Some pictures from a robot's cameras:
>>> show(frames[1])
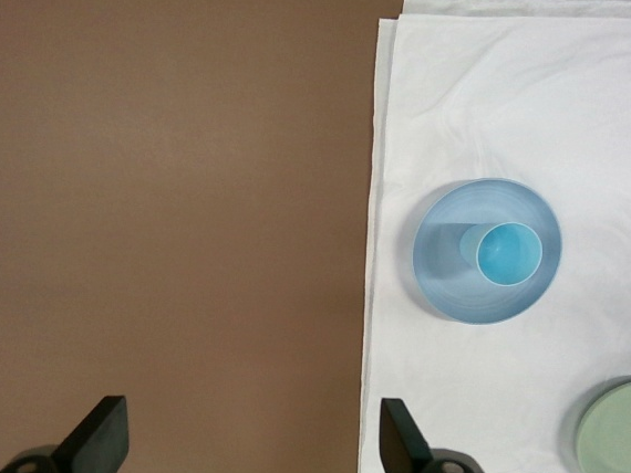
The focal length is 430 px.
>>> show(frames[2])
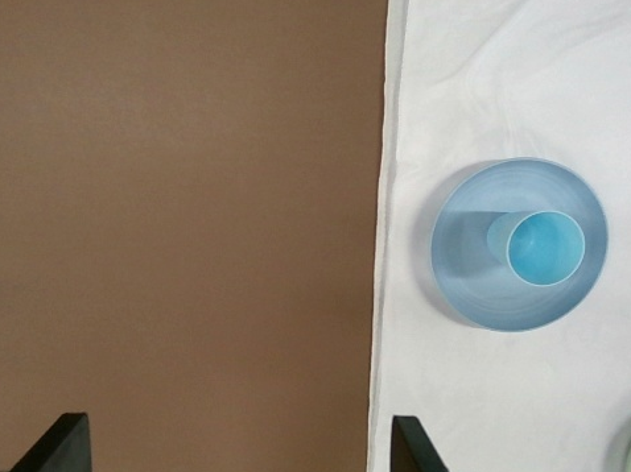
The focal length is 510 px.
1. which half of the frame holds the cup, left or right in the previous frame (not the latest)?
right
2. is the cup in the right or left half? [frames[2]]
right
